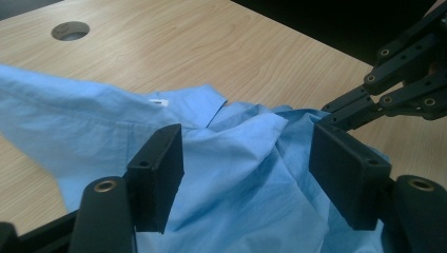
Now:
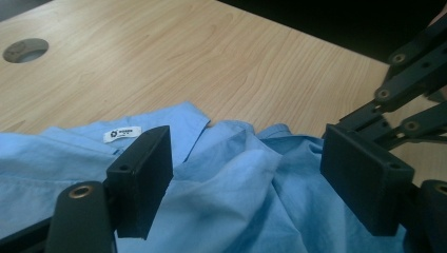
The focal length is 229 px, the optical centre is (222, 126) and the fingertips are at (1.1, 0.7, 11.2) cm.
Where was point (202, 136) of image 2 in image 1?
[220, 111]
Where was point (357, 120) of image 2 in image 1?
[348, 98]
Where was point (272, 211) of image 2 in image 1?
[276, 166]
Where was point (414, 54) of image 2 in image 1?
[397, 49]
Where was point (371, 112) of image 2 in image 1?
[360, 91]
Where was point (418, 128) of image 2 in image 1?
[392, 101]
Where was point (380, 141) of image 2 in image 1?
[364, 112]
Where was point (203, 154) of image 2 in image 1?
[222, 123]
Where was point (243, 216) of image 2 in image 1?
[256, 156]
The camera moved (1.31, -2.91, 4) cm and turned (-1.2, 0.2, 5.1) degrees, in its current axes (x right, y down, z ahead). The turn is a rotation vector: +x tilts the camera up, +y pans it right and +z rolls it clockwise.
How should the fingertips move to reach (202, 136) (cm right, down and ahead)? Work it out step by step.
Same point in image 1: (220, 111)
Lens distortion: small
Corrected for the turn = (220, 111) rotated by (1.2, -0.2, -5.1) degrees = (218, 106)
Parallax in y = 106 - 136 = -30 px
Pixels from centre = 106 - 126 = -20 px
Depth = (focal length * move down - pixels from centre * move ahead) / parallax = (229 * (-2.91) - (-20) * 4) / (-30) = (-666.39 - (-80)) / (-30) = -586.39 / (-30) = 19.5 cm
Right of the camera = (x - centre x) * depth / focal length = (202 - 222) * 19.5 / 229 = -1.7 cm
Down from the camera = (y - centre y) * depth / focal length = (136 - 126) * 19.5 / 229 = 0.9 cm
From the fingertips = (right, down, depth) - fingertips = (-1.7, 0.9, 19.5) - (1.1, 0.7, 11.2) = (-2.8, 0.2, 8.3) cm
Between the fingers? no
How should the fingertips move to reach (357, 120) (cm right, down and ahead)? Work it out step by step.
Same point in image 1: (348, 98)
Lens distortion: small
Corrected for the turn = (348, 98) rotated by (1.2, -0.2, -5.1) degrees = (344, 82)
Parallax in y = 82 - 120 = -38 px
Pixels from centre = 82 - 126 = -44 px
Depth = (focal length * move down - pixels from centre * move ahead) / parallax = (229 * (-2.91) - (-44) * 4) / (-38) = (-666.39 - (-176)) / (-38) = -490.39 / (-38) = 12.9 cm
Right of the camera = (x - centre x) * depth / focal length = (357 - 222) * 12.9 / 229 = 7.6 cm
Down from the camera = (y - centre y) * depth / focal length = (120 - 126) * 12.9 / 229 = -0.3 cm
From the fingertips = (right, down, depth) - fingertips = (7.6, -0.3, 12.9) - (1.1, 0.7, 11.2) = (6.5, -1.0, 1.7) cm
Between the fingers? no
